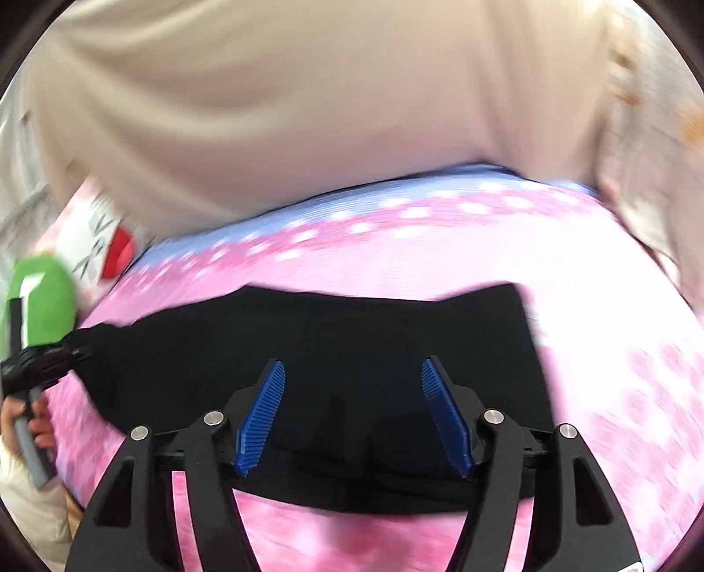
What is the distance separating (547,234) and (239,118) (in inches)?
21.00

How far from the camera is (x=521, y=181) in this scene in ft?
1.47

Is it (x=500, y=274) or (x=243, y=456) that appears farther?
(x=500, y=274)

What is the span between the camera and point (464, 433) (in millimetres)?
70

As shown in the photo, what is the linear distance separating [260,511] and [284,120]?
1.693ft

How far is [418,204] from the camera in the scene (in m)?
0.45

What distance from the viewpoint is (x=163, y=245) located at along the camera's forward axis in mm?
695

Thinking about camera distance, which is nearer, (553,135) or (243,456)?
(243,456)

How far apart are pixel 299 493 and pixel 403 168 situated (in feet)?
1.76

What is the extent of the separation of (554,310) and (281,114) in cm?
48.2

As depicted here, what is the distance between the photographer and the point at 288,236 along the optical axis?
1.596 feet

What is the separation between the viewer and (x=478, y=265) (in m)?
0.30

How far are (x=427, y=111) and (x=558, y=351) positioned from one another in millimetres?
420

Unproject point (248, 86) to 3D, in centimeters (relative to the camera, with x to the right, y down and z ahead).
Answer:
(-17.7, -35.4, 33.2)

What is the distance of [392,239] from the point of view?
0.39 m

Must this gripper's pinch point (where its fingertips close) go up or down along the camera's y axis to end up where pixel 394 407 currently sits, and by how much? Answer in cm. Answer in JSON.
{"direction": "down", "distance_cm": 4.2}

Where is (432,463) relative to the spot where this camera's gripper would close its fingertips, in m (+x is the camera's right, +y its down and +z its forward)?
(0.047, 0.066, 0.011)

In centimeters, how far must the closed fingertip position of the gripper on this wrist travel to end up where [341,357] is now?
10.1

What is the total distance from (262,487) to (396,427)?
103 millimetres

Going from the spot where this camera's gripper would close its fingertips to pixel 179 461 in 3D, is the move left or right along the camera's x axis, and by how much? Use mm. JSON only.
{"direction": "left", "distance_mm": 52}

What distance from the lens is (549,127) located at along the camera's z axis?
343 millimetres

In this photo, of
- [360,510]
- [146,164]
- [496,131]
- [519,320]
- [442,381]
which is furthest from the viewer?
[146,164]

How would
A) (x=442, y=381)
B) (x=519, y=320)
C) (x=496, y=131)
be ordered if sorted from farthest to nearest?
(x=496, y=131)
(x=519, y=320)
(x=442, y=381)

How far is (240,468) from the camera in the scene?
6.0 centimetres

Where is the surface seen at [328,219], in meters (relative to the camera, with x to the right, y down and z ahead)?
(-0.047, -0.147, 0.503)

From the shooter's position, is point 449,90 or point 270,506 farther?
point 449,90

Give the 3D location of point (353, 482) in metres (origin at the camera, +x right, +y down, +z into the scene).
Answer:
(-0.001, 0.116, 0.143)
